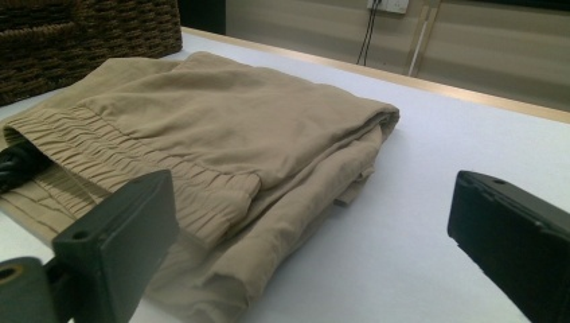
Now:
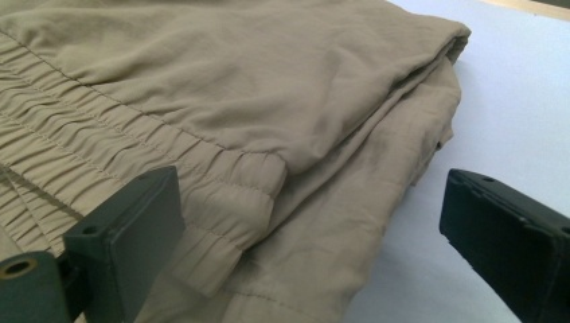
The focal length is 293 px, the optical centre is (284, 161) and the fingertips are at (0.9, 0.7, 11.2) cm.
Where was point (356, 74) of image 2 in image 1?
[312, 134]
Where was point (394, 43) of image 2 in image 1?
[340, 116]
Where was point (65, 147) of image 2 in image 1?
[121, 170]
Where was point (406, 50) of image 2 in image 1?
[346, 120]
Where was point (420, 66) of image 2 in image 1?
[352, 129]
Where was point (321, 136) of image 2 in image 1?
[284, 167]
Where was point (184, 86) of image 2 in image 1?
[198, 141]
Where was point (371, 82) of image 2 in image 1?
[317, 137]
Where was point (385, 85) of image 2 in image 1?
[325, 138]
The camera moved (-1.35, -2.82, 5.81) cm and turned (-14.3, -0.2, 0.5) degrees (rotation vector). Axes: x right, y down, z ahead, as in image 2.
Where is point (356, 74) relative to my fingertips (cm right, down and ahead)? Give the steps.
Same point in image 1: (312, 134)
Lens distortion: small
Without the rotation = (312, 134) rotated by (14.3, 0.2, -0.5) degrees = (314, 57)
Parallax in x = 314 - 356 = -42 px
Pixels from centre = 314 - 284 = 30 px
Depth = (focal length × move right - pixels from centre × move ahead) / parallax = (293 × (-1.35) - 30 × 5.81) / (-42) = (-395.55 - 174.3) / (-42) = -569.85 / (-42) = 13.6 cm
Right of the camera = (x - centre x) × depth / focal length = (356 - 284) × 13.6 / 293 = 3.3 cm
Down from the camera = (y - centre y) × depth / focal length = (74 - 161) × 13.6 / 293 = -4.0 cm
From the fingertips = (right, down, depth) - fingertips = (3.3, -4.0, 13.6) - (0.9, 0.7, 11.2) = (2.4, -4.7, 2.4) cm
If I closed now, would that point be between the fingertips? no
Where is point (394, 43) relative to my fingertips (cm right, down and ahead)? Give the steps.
Same point in image 1: (340, 116)
Lens distortion: small
Without the rotation = (340, 116) rotated by (14.3, 0.2, -0.5) degrees = (345, 36)
Parallax in x = 345 - 394 = -49 px
Pixels from centre = 345 - 284 = 61 px
Depth = (focal length × move right - pixels from centre × move ahead) / parallax = (293 × (-1.35) - 61 × 5.81) / (-49) = (-395.55 - 354.41) / (-49) = -749.96 / (-49) = 15.3 cm
Right of the camera = (x - centre x) × depth / focal length = (394 - 284) × 15.3 / 293 = 5.7 cm
Down from the camera = (y - centre y) × depth / focal length = (43 - 161) × 15.3 / 293 = -6.2 cm
From the fingertips = (right, down, depth) - fingertips = (5.7, -6.2, 15.3) - (0.9, 0.7, 11.2) = (4.8, -6.9, 4.1) cm
If I closed now, would that point be between the fingertips? no
